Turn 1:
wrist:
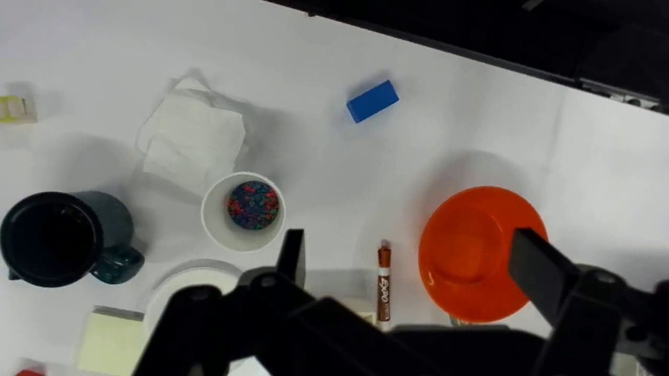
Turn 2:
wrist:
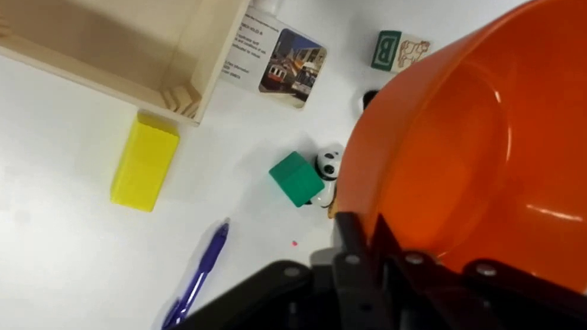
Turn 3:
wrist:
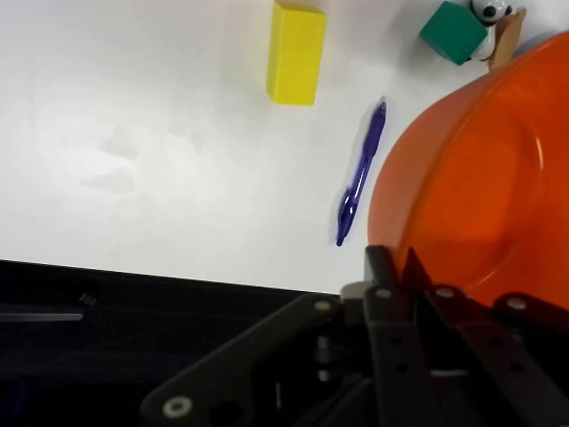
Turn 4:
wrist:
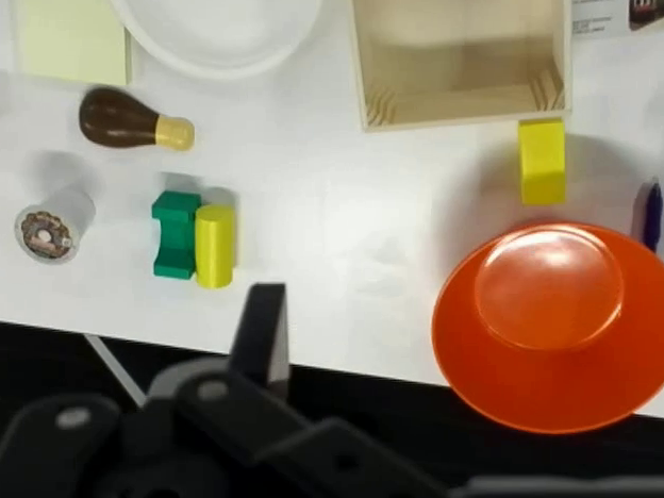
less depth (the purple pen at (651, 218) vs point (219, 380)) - Point (219, 380).
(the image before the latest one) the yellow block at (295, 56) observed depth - 28.2 centimeters.
